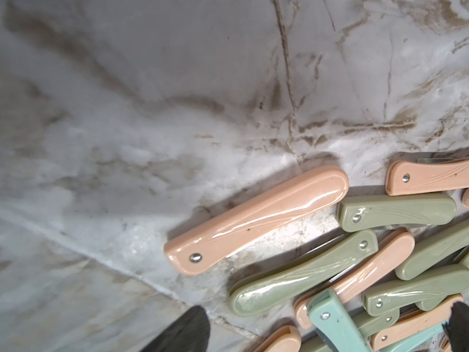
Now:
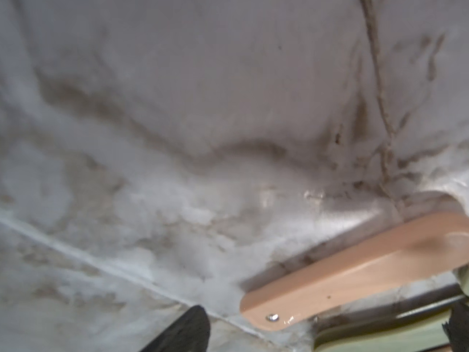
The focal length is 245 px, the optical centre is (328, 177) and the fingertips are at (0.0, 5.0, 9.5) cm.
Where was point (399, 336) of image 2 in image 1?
[301, 270]
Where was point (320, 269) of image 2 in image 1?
[242, 208]
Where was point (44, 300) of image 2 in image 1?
out of view
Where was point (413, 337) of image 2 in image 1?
[311, 271]
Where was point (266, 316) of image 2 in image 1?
[189, 256]
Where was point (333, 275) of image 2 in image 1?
[253, 211]
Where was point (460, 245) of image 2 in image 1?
[337, 185]
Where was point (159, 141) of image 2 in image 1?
[116, 83]
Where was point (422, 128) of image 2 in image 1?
[312, 107]
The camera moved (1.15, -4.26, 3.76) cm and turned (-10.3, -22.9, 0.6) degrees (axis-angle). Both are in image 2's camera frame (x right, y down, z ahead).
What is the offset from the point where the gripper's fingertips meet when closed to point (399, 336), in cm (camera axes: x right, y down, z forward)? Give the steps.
Match in image 1: (301, 270)
Lens distortion: small
Without the rotation = (301, 270) rotated by (10.3, 22.9, -0.6) degrees = (401, 224)
Shift in y = 224 - 336 = -112 px
Pixels from centre = 224 - 177 = 47 px
Depth = (focal length · move down - pixels from centre · move ahead) / shift = (245 · (-4.26) - 47 · 3.76) / (-112) = (-1043.7 - 176.72) / (-112) = -1220.42 / (-112) = 10.9 cm
Right of the camera ≈ 3.2 cm
Down from the camera ≈ 6.6 cm
Offset = (right, down, depth) - fingertips = (3.2, 6.6, 10.9) - (0.0, 5.0, 9.5) = (3.2, 1.6, 1.4) cm
Between the fingers? no
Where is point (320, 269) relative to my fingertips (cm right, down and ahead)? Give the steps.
Match in image 1: (242, 208)
Lens distortion: small
Without the rotation = (242, 208) rotated by (10.3, 22.9, -0.6) degrees = (344, 163)
Shift in y = 163 - 269 = -106 px
Pixels from centre = 163 - 177 = -14 px
Depth = (focal length · move down - pixels from centre · move ahead) / shift = (245 · (-4.26) - (-14) · 3.76) / (-106) = (-1043.7 - (-52.64)) / (-106) = -991.06 / (-106) = 9.3 cm
Right of the camera ≈ -0.3 cm
Down from the camera ≈ 3.3 cm
Offset = (right, down, depth) - fingertips = (-0.3, 3.3, 9.3) - (0.0, 5.0, 9.5) = (-0.3, -1.7, -0.2) cm
Between the fingers? maybe
